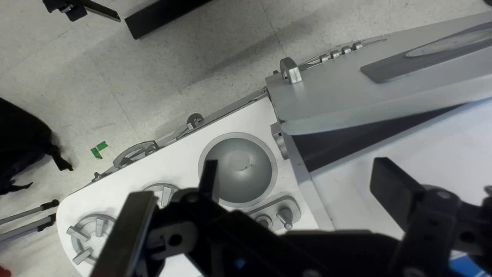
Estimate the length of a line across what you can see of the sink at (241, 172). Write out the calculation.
True size ≈ 17.3 cm
Edges: (215, 139), (263, 199)
Size in pixels = sqrt((263 - 215)^2 + (199 - 139)^2) = 77 px
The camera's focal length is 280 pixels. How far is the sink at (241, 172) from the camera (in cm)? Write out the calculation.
Distance from the camera = focal length * true size / size in pixels = 280 * 17.3 / 77 = 62.9 cm
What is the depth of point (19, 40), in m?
1.010
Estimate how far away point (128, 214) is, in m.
0.102
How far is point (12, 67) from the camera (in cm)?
103.3
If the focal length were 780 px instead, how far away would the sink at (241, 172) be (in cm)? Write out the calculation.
Distance from the camera = focal length * true size / size in pixels = 780 * 17.3 / 77 = 175.2 cm
